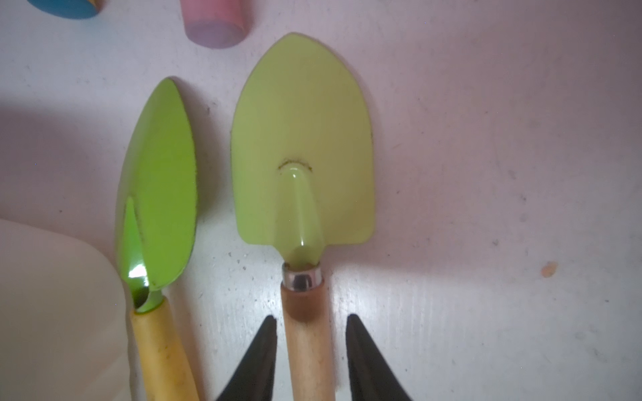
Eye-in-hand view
For the fingers to point straight at the pointed green shovel at (302,135), how much horizontal and vertical travel is needed? Measure in cm.
=> Left 0.5 cm; up 6.6 cm
Which way must you shift to be aligned with the handle at (168,378): left or right?
=> Left
From the tips of the fingers, how far forward along the approach axis is the pointed green shovel at (302,135)? Measure in cm.
=> 4.6 cm
In the approach direction, what's the distance between the fingertips and the handle at (168,378)? Measure in cm.
=> 0.6 cm
